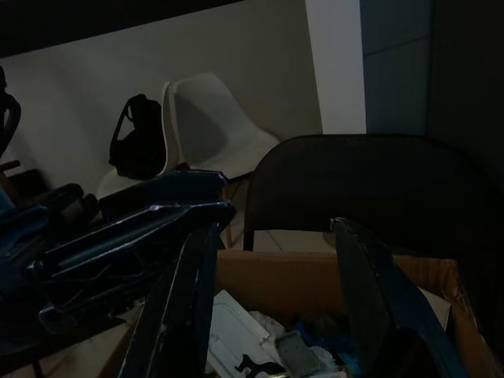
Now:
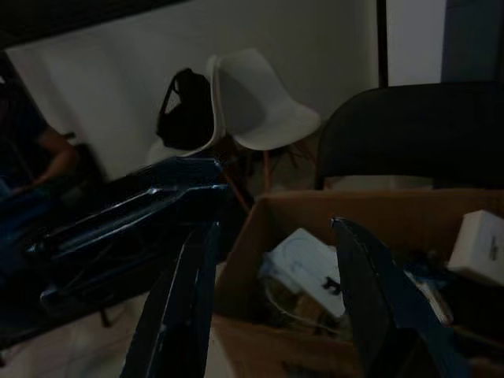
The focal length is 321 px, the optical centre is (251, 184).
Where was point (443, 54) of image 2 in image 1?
[368, 104]
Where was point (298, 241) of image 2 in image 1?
[220, 306]
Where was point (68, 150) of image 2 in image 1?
[3, 181]
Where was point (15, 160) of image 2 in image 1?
out of view
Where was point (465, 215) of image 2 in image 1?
hidden
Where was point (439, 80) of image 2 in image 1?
[365, 131]
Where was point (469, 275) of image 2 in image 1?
hidden
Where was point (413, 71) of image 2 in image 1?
[343, 117]
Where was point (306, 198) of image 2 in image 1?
[227, 259]
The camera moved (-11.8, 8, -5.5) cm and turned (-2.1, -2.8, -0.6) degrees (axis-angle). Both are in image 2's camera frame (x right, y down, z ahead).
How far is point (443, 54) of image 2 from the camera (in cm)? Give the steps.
Match in image 1: (368, 104)
Lens distortion: small
Without the rotation = (368, 104) rotated by (2.1, 2.8, 0.6) degrees = (388, 91)
Parallax in x = 388 - 443 = -55 px
Pixels from centre = 388 - 251 = 137 px
Depth = (focal length × move right - pixels from centre × move ahead) / parallax = (321 × (-11.8) - 137 × (-5.5)) / (-55) = (-3787.8 - (-753.5)) / (-55) = -3034.3 / (-55) = 55.2 cm
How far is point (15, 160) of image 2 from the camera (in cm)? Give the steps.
Match in image 1: out of view, so can't triangulate
Depth ≈ 105.5 cm
